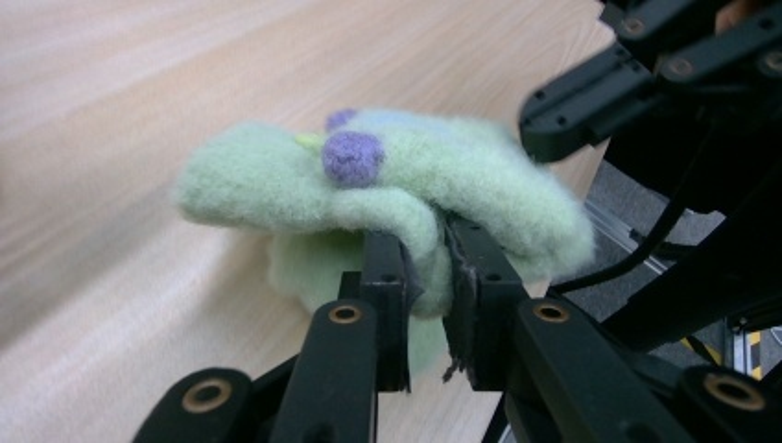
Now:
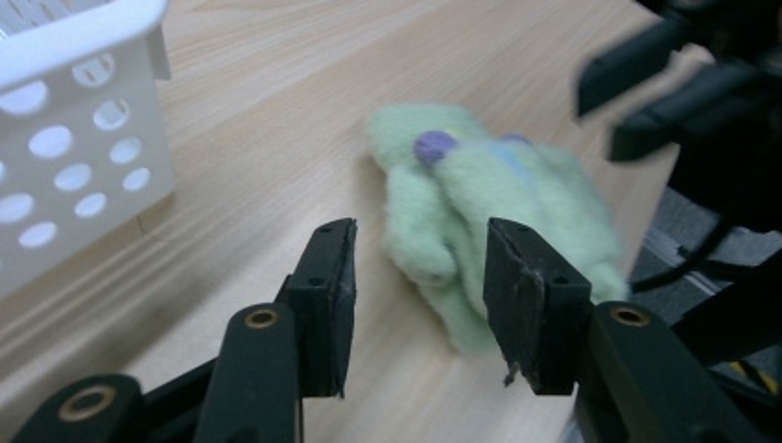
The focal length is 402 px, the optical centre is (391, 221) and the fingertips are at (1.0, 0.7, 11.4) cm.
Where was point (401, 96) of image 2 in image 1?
[308, 77]
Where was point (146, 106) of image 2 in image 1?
out of view
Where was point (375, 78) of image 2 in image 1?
[279, 57]
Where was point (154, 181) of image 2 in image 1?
out of view
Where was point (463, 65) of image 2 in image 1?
[383, 44]
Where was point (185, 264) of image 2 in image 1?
[10, 281]
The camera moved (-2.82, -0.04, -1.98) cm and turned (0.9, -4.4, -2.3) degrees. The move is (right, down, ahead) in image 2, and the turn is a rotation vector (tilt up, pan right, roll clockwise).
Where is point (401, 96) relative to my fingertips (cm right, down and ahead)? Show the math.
In image 1: (308, 77)
Lens distortion: small
Without the rotation = (308, 77) rotated by (-0.9, 4.4, 2.3) degrees = (346, 83)
Disparity in x = 346 - 401 = -55 px
Pixels from centre = 346 - 391 = -45 px
Depth = (focal length × move right - pixels from centre × move ahead) / disparity = (402 × (-2.82) - (-45) × (-1.98)) / (-55) = (-1133.64 - 89.1) / (-55) = -1222.74 / (-55) = 22.2 cm
Right of the camera = (x - centre x) × depth / focal length = (401 - 391) × 22.2 / 402 = 0.6 cm
Down from the camera = (y - centre y) × depth / focal length = (96 - 221) × 22.2 / 402 = -6.9 cm
Offset = (right, down, depth) - fingertips = (0.6, -6.9, 22.2) - (1.0, 0.7, 11.4) = (-0.4, -7.6, 10.8) cm
Is that point where the fingertips would close? no
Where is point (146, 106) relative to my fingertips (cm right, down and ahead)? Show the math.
In image 1: out of view, so can't triangulate
Estimated depth ≈ 11.1 cm
Right of the camera = (x - centre x) × depth / focal length = (146 - 391) × 11.1 / 402 = -6.8 cm
Down from the camera = (y - centre y) × depth / focal length = (106 - 221) × 11.1 / 402 = -3.2 cm
Offset = (right, down, depth) - fingertips = (-6.8, -3.2, 11.1) - (1.0, 0.7, 11.4) = (-7.8, -3.9, -0.3) cm
Is that point where the fingertips would close? no
